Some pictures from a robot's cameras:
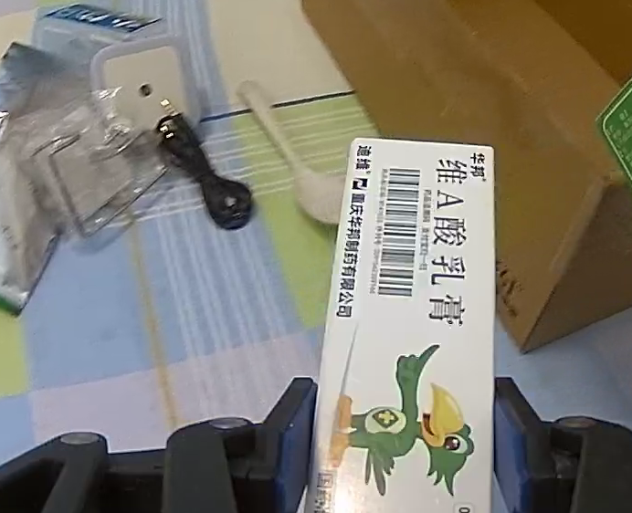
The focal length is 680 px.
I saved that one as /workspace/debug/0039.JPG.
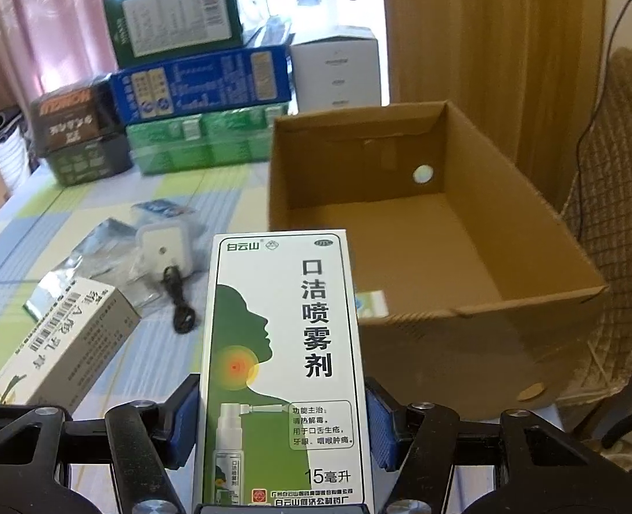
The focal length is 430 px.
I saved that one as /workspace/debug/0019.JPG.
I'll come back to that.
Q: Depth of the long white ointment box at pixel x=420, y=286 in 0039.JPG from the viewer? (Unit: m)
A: 0.149
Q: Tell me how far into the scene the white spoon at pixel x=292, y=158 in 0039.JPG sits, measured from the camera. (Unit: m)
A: 0.407
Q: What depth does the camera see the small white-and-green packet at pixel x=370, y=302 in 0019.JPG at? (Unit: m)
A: 0.375
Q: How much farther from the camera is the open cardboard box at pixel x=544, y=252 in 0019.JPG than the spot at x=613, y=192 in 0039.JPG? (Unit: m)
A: 0.062
